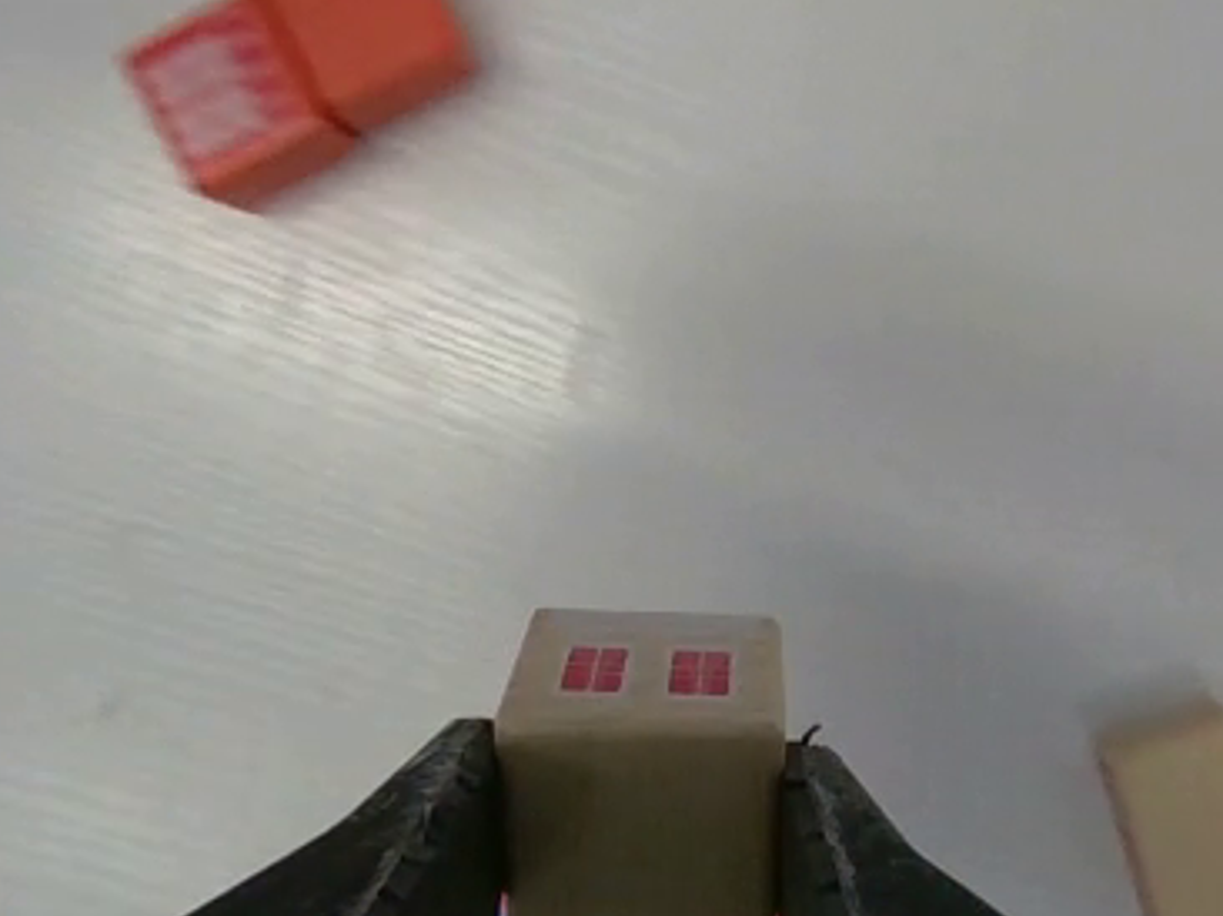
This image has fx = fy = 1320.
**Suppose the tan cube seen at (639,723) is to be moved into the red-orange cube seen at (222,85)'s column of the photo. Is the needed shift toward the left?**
Yes

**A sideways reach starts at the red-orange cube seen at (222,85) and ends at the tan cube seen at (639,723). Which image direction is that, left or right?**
Right

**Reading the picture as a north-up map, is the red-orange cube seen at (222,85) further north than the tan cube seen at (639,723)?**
Yes

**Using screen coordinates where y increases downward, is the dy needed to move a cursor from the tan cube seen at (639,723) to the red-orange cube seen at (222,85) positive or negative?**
Negative

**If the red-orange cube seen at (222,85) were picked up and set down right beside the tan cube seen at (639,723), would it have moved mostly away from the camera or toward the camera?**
Toward the camera

